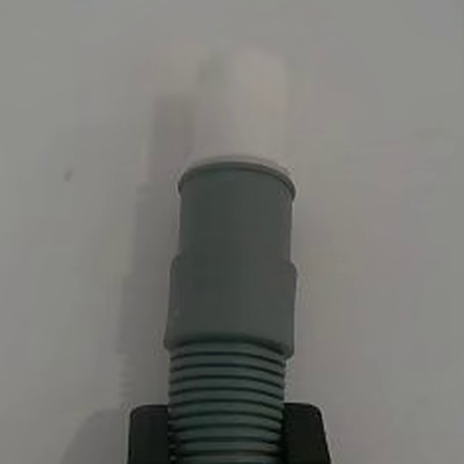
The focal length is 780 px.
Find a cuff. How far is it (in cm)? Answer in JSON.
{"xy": [233, 271], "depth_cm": 15.5}
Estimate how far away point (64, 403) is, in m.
0.17
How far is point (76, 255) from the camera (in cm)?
17.8
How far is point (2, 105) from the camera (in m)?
0.18
